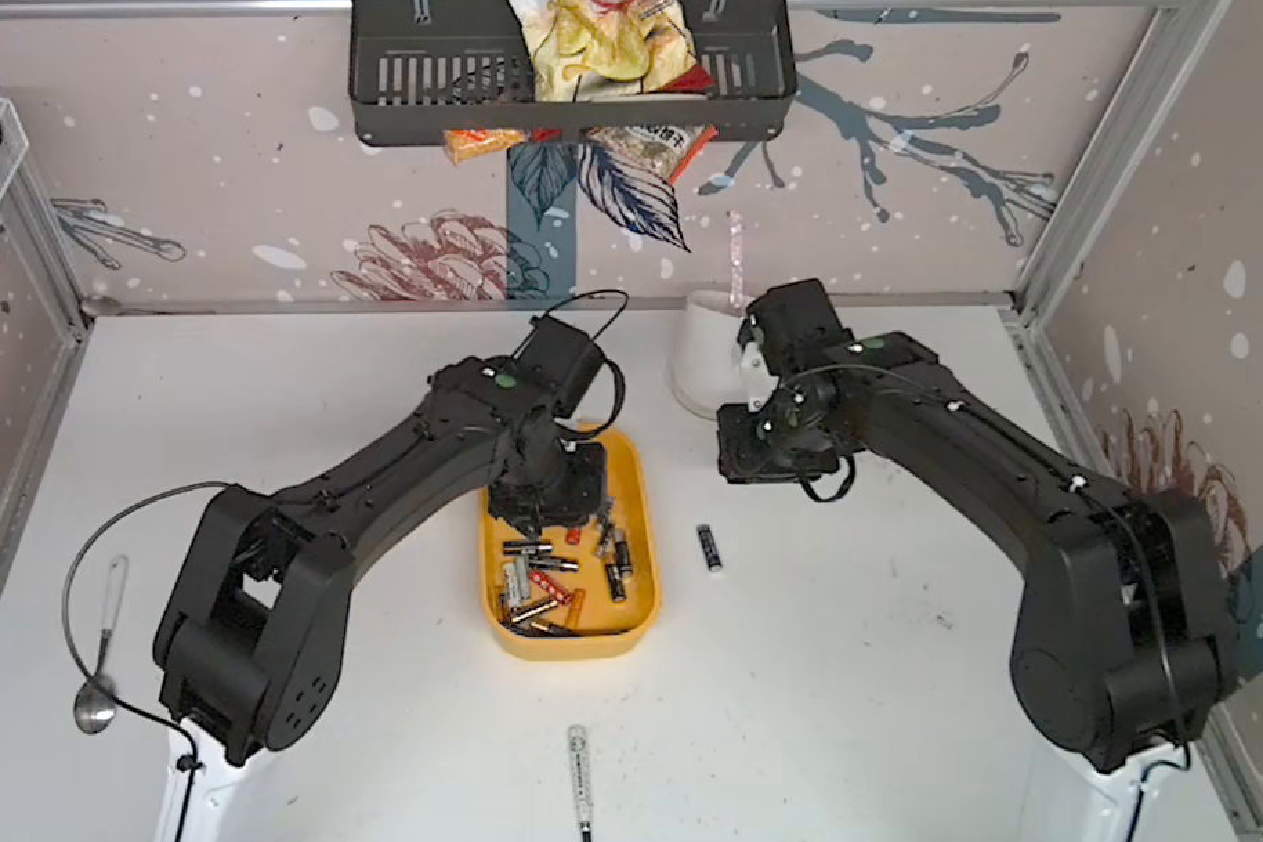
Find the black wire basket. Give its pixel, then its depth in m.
(448, 76), 1.084 m
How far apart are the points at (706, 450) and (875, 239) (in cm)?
37.0
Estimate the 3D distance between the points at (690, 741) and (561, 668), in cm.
12.9
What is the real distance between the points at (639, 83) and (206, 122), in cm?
49.1
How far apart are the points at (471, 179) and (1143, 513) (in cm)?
80.1
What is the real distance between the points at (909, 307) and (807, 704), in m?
0.564
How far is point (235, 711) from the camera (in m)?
0.551
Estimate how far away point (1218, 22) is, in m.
0.962
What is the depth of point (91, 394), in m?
1.173
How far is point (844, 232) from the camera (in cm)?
123.4
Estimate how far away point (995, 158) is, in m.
1.160
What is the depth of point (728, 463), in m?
0.861
